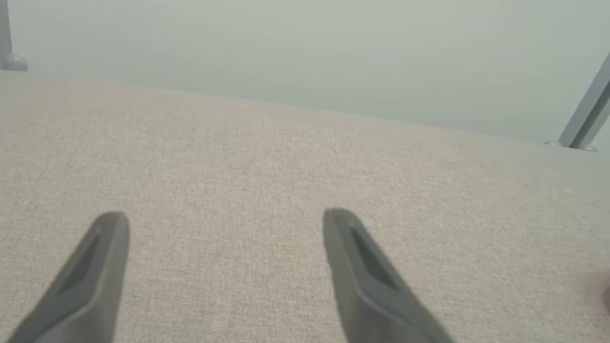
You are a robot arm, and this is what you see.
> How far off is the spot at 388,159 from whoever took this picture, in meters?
Around 0.457 m.
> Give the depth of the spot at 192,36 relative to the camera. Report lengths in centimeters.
Around 78.9 cm.
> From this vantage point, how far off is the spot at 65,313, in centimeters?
Around 7.0 cm.
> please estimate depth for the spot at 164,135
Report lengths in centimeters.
Around 41.2 cm.
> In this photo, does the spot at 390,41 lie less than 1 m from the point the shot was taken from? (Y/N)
Y.
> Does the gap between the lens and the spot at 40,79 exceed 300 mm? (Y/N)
Y.
